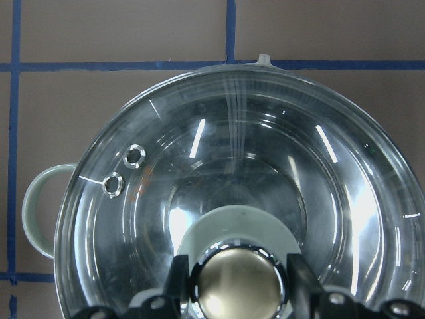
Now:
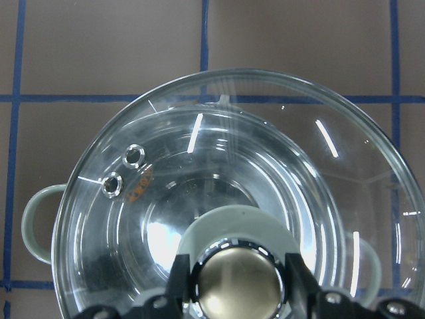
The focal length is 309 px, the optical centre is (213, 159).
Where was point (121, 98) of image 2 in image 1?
[134, 65]
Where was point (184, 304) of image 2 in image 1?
moved
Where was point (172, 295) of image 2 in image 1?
on the gripper
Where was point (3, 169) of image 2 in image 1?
[4, 148]
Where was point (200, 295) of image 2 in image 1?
moved
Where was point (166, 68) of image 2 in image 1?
[187, 30]
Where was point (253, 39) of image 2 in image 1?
out of view
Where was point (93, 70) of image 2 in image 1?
[103, 33]
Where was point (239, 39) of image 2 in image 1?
out of view
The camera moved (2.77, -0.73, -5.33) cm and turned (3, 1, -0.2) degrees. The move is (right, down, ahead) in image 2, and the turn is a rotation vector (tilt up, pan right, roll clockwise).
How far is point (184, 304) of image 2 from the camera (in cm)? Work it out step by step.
In image 1: it moved, so can't triangulate
Depth by eye ≈ 13.4 cm
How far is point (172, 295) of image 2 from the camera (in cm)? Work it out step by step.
In image 1: it moves with the camera, so can't triangulate
Depth by eye ≈ 11.6 cm
